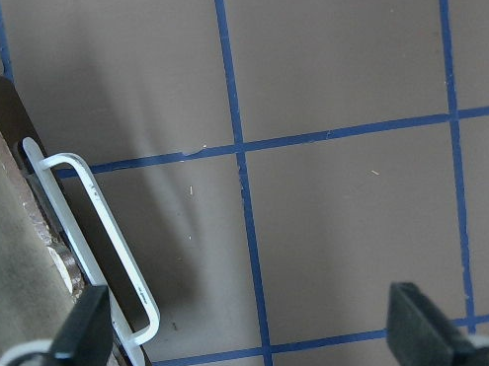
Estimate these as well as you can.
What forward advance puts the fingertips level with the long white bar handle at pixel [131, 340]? 18.2 cm
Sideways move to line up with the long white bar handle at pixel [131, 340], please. 8.1 cm left
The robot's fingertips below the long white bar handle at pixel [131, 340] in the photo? no
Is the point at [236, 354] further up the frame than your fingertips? no
